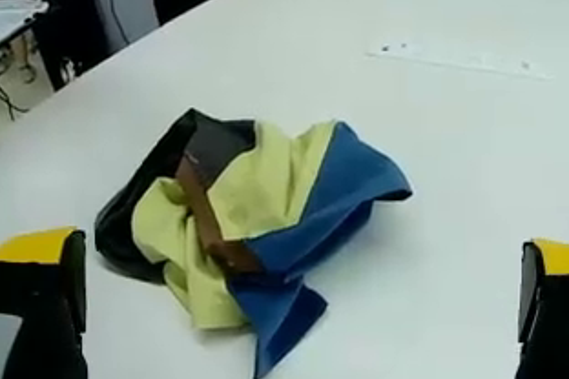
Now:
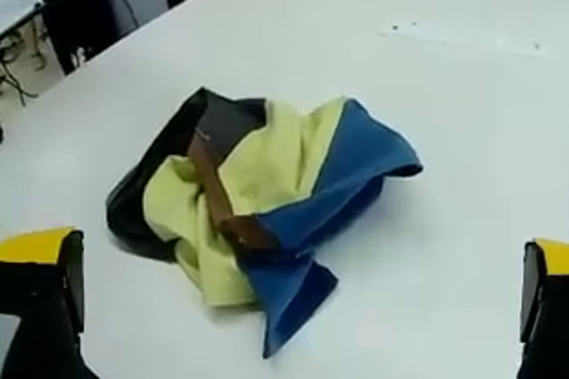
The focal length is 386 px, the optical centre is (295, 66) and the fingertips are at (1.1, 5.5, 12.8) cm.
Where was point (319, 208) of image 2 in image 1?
[307, 233]
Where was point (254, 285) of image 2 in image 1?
[243, 308]
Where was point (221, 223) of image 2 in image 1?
[210, 246]
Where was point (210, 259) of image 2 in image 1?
[199, 282]
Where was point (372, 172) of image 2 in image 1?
[362, 196]
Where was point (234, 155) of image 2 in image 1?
[223, 178]
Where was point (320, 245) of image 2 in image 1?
[308, 269]
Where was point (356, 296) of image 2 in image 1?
[346, 318]
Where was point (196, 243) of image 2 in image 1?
[184, 265]
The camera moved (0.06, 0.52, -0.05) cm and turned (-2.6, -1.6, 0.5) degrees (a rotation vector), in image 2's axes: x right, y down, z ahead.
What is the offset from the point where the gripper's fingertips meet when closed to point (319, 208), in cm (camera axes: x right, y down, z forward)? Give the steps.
In image 1: (307, 233)
Lens distortion: small
Without the rotation = (307, 233) rotated by (2.6, 1.6, -0.5) degrees = (319, 213)
Parallax in y = 213 - 208 = 5 px, too small to triangulate
Estimated depth ≈ 25.0 cm
Right of the camera ≈ 1.6 cm
Down from the camera ≈ 9.6 cm
Offset = (right, down, depth) - fingertips = (1.6, 9.6, 25.0) - (1.1, 5.5, 12.8) = (0.5, 4.1, 12.2) cm
Between the fingers? no
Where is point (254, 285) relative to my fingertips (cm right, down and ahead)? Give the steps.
In image 1: (243, 308)
Lens distortion: too large to triangulate
Estimated depth ≈ 22.5 cm
Right of the camera ≈ -2.7 cm
Down from the camera ≈ 14.5 cm
Offset = (right, down, depth) - fingertips = (-2.7, 14.5, 22.5) - (1.1, 5.5, 12.8) = (-3.8, 9.0, 9.7) cm
Between the fingers? no
